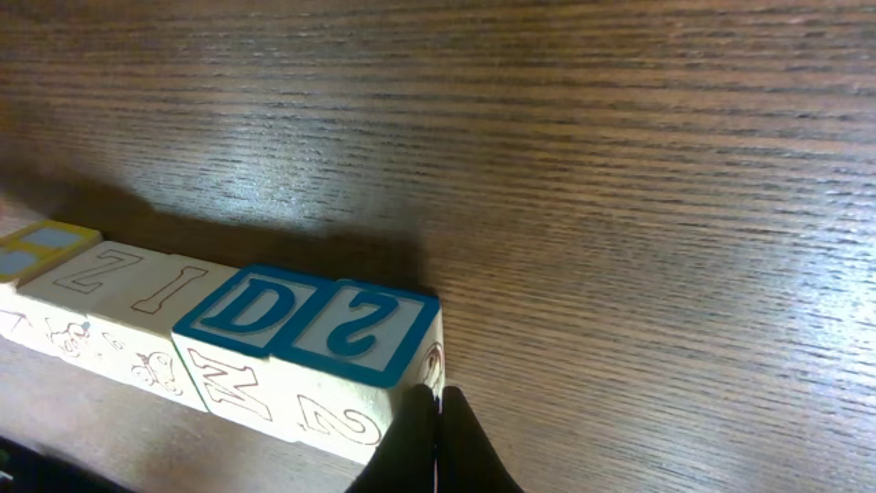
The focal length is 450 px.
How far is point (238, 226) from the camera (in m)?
0.122
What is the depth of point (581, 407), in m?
0.109
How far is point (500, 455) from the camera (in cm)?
13.1
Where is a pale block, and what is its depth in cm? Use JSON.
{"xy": [134, 317], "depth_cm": 11.4}
